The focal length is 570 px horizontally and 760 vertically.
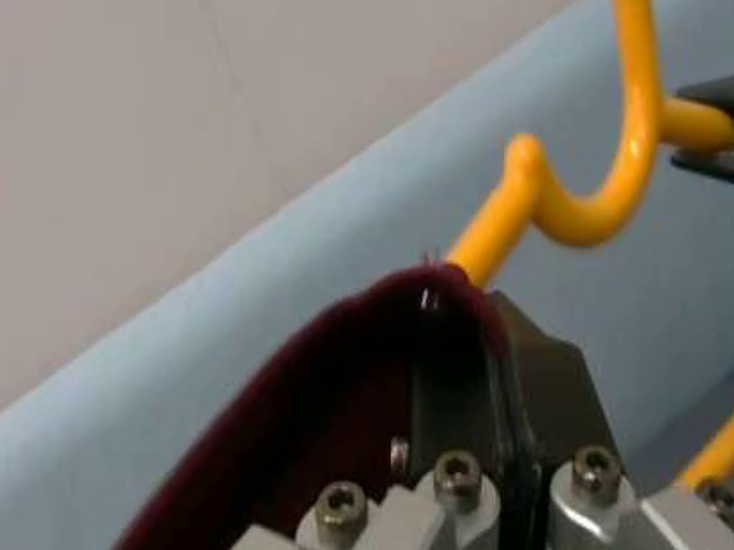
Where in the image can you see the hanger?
[632,84]

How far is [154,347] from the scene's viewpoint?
0.57 meters

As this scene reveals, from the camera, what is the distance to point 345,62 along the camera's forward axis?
2.187 feet

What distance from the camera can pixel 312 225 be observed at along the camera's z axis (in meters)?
0.59

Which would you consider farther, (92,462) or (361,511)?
(92,462)

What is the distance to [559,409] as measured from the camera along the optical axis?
0.354 ft

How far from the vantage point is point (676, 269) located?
62.8 cm

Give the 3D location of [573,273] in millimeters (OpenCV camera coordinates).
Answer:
(225, -1, 607)

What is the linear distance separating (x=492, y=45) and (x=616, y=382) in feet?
1.10

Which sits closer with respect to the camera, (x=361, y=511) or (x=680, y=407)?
(x=361, y=511)

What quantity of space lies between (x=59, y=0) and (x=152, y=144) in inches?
4.89

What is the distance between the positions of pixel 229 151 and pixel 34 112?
0.605ft

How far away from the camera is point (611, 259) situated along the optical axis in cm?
61.3

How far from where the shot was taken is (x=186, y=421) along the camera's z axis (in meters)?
0.56

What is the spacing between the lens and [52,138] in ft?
2.04

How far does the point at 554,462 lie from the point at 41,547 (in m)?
0.59

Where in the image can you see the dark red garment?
(275,457)

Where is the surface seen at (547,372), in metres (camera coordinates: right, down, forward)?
(0.038, 0.015, 0.116)

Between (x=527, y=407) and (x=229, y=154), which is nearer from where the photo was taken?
(x=527, y=407)
